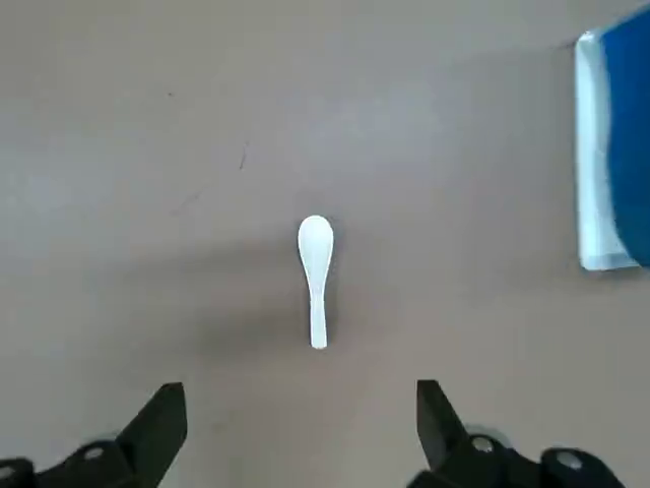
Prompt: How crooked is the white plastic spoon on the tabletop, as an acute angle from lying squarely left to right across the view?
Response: About 90 deg.

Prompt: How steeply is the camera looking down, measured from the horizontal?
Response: About 82 deg.

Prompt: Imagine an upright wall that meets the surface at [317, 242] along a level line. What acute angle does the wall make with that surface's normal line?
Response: About 9 deg.

